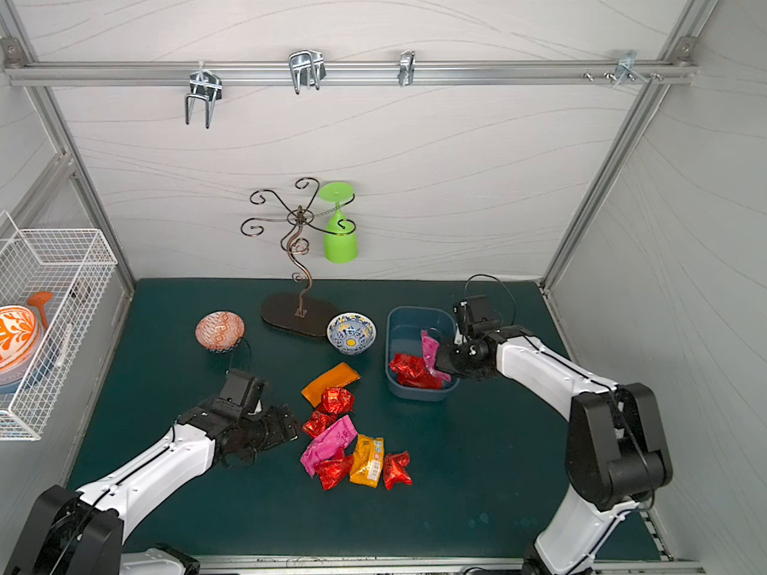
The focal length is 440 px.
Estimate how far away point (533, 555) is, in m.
0.679
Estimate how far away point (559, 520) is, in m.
0.609
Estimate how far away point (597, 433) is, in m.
0.493
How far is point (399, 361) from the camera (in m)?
1.010
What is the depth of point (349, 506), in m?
0.869
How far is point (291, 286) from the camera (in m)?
1.065
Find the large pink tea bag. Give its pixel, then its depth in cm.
(339, 435), 90.7 cm
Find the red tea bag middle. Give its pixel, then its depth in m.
(318, 420), 0.941 m
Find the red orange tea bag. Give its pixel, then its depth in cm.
(335, 399), 96.8 cm
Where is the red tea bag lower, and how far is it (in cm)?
(334, 470), 86.7 cm
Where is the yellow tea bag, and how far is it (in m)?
(367, 459), 0.879 m
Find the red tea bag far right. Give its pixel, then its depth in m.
(397, 467), 0.869 m
